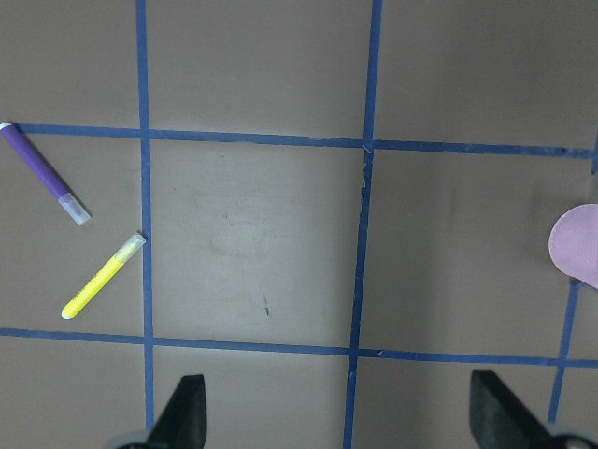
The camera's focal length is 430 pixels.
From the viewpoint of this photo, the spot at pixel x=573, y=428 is 51.5 centimeters away.
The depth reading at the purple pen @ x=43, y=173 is 46.8 centimeters.
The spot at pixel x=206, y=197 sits 47.6 centimeters from the camera.
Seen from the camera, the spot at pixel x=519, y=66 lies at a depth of 44.1 centimeters.
